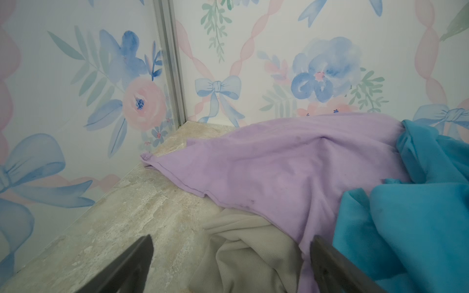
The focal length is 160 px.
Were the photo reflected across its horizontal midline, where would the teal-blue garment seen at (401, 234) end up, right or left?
right
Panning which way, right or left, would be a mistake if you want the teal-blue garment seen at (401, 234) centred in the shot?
left
